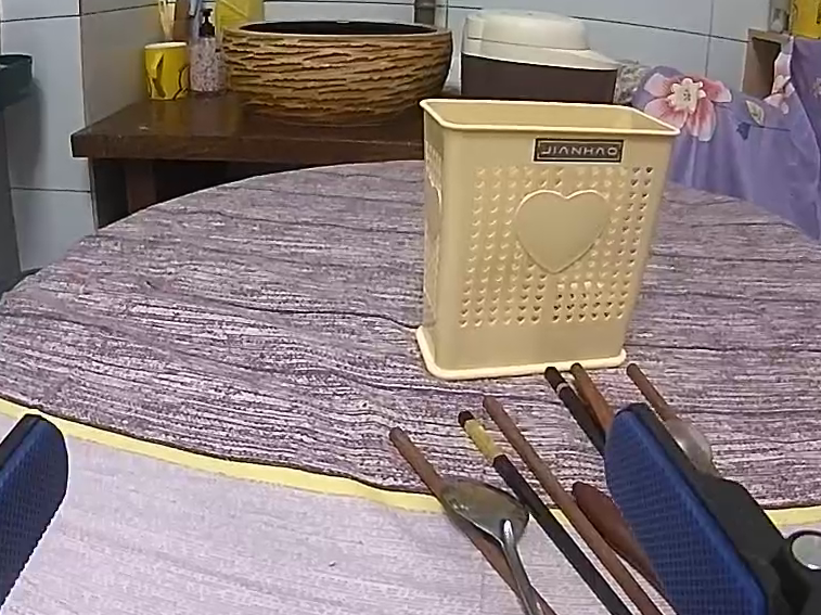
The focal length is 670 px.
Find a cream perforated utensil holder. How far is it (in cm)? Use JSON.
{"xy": [540, 241], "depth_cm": 35.7}
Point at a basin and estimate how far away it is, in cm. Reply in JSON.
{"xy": [335, 67], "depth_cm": 94.1}
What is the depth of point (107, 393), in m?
0.366
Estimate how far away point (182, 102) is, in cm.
119.0
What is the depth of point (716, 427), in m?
0.326
